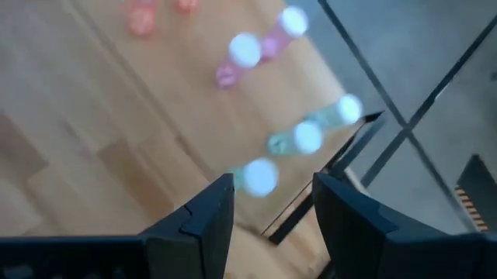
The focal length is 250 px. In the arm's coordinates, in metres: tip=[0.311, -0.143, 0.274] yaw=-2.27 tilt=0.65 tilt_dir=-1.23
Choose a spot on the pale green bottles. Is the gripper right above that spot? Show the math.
Pale green bottles: at (256, 177)
Going straight down, the gripper lands at: (190, 186)
Gap right in the image ≈ 0.022 m
Gap up in the image ≈ 0.005 m
Image right, in the arm's axes = (cos(yaw), sin(yaw)) = (cos(-2.27), sin(-2.27)) = (-0.644, -0.765)
Image up, in the arm's axes = (-sin(yaw), cos(yaw)) = (0.765, -0.644)
Move = gap right × image right + gap up × image up = 0.022 × (-0.644, -0.765) + 0.005 × (0.765, -0.644) = (-0.010, -0.020) m
Goal = tip + move = (0.311, -0.143) + (-0.010, -0.020) = (0.301, -0.163) m
Distance to move = √((-0.010)² + (-0.020)²) = 0.022 m
Lined up (within 0.02 m)? 0.022 ≥ 0.02, so no
